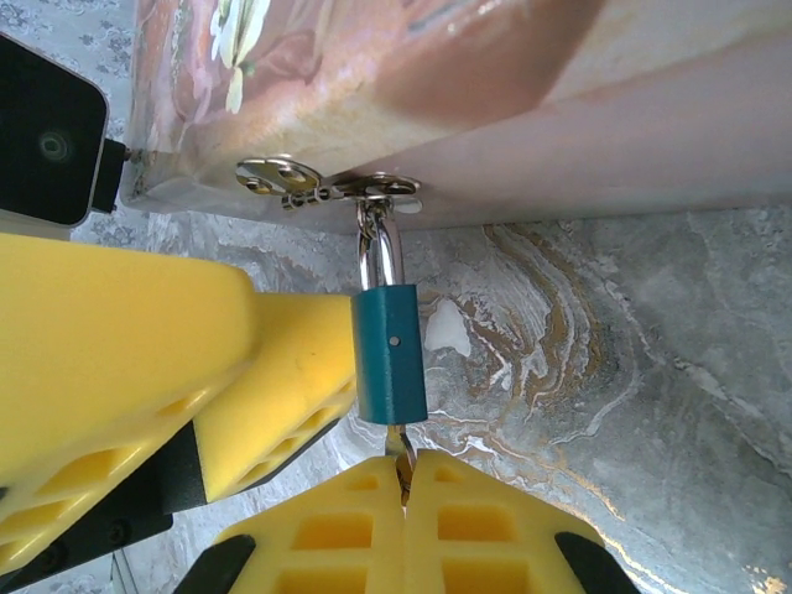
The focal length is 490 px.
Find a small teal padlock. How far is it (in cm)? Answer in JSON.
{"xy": [391, 390], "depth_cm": 8.4}
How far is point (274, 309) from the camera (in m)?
0.115
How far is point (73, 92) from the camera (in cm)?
13.2
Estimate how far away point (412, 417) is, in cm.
8.5
